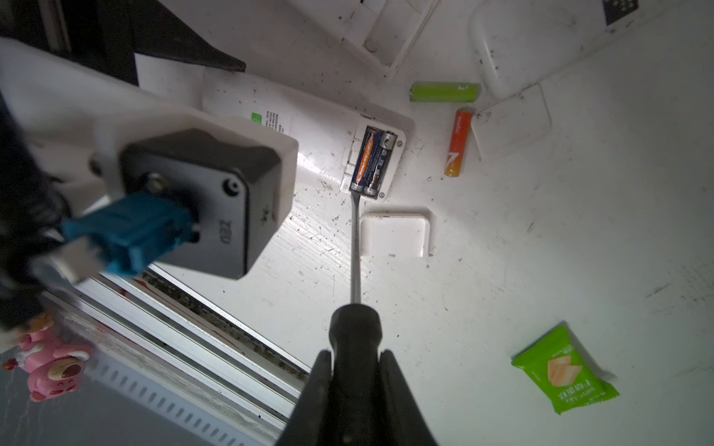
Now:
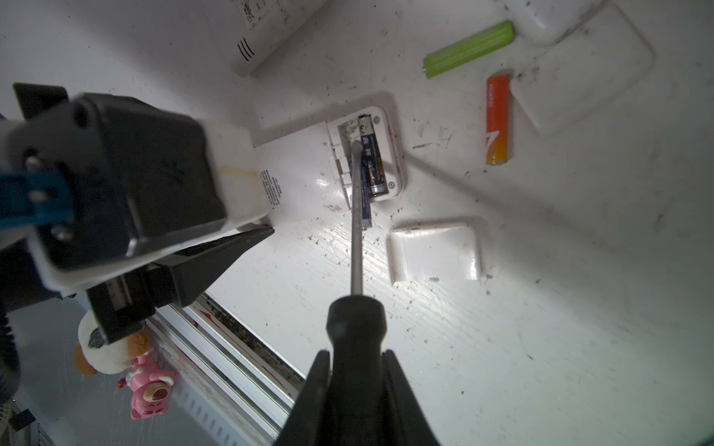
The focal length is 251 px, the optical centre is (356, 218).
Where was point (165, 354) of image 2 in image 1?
[74, 327]
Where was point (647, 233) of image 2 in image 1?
[523, 234]
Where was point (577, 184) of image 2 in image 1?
[495, 198]
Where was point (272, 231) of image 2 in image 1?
hidden
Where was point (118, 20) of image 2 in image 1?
out of view
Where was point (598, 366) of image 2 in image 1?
[483, 312]
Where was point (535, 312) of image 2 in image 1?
[454, 279]
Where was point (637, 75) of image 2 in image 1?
[540, 135]
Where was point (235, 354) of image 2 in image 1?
[180, 321]
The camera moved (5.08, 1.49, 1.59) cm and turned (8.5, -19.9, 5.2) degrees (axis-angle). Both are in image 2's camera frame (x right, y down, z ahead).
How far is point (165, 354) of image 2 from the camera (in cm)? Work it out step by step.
Match in image 1: (74, 327)
Lens distortion: small, but non-square pixels can throw off triangulation
Depth ~ 28.6 cm
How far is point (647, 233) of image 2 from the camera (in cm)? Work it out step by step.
Match in image 1: (523, 234)
Lens distortion: small
With the camera's turn undone = (523, 234) rotated by (-8.5, 19.9, -5.2) degrees = (705, 260)
Shift in x = 705 - 647 = 58 px
Pixels from centre = 705 - 356 = 349 px
Depth = (focal length * move right - pixels from centre * move ahead) / shift = (251 * 5.08 - 349 * 1.59) / 58 = (1275.08 - 554.91) / 58 = 720.17 / 58 = 12.4 cm
